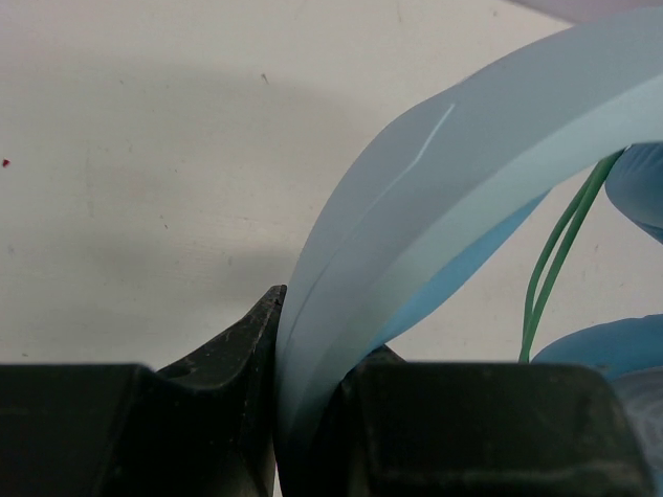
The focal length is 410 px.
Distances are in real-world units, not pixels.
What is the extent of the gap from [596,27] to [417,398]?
0.065m

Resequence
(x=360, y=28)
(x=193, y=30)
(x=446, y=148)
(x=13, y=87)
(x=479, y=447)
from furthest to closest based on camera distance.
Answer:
(x=360, y=28)
(x=193, y=30)
(x=13, y=87)
(x=446, y=148)
(x=479, y=447)

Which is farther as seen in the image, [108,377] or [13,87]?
[13,87]

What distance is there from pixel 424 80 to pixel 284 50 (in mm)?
156

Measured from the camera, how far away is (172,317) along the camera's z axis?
1.123 ft

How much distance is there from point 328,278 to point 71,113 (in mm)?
356

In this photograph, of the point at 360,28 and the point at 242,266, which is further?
the point at 360,28

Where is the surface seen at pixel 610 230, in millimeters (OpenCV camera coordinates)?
(350, -22, 520)

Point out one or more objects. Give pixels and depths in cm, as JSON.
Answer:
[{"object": "headband", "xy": [435, 206], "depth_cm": 6.1}]

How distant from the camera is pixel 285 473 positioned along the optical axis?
3.42 inches

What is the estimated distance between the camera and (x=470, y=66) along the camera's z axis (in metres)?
0.472

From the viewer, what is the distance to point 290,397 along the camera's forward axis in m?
0.081

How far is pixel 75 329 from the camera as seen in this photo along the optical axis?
0.318 meters

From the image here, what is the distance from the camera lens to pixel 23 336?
1.004 feet

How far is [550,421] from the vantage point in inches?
1.36

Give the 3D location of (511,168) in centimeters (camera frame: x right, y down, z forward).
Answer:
(2.5, -1.1, 5.7)

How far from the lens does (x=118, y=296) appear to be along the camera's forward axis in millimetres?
330

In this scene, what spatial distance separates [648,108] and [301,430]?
0.252 ft
